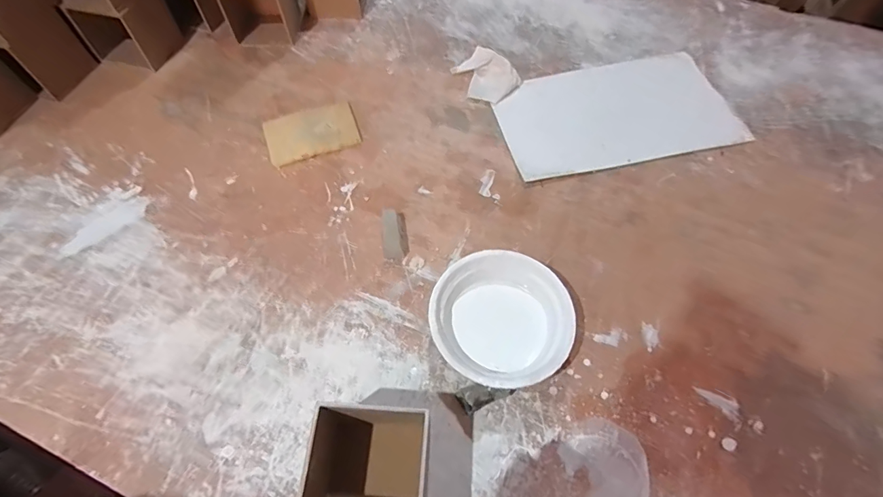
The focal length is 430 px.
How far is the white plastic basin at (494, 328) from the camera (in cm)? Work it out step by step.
Endpoints: (427, 318), (576, 318)
Physical size ≈ 18.7 cm
Size in pixels = 576 − 427 = 149 px
Depth = focal length × physical size ÷ size in pixels = 430 × 18.7 ÷ 149 = 54.0 cm
